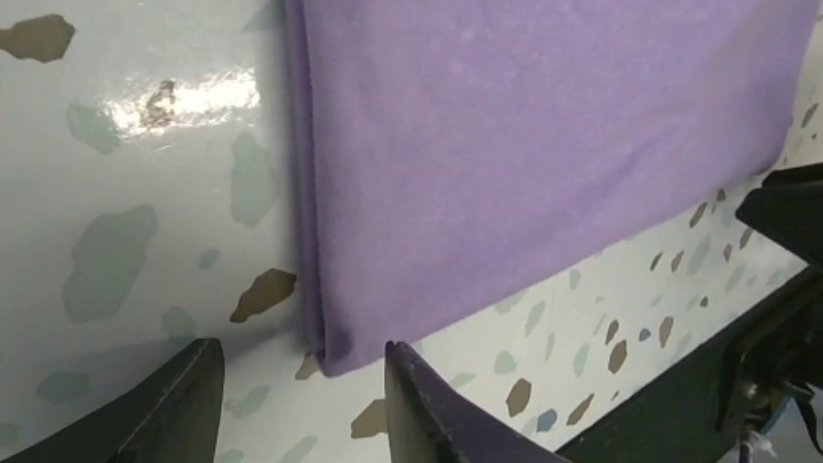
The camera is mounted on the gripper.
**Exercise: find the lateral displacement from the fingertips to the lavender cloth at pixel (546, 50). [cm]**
Around 6.9 centimetres to the right.

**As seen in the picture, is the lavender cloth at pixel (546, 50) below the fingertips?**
No.

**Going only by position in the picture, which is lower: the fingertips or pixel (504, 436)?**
Pixel (504, 436) is lower in the picture.

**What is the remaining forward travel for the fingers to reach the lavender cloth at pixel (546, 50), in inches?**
About 3.1 inches along the axis.

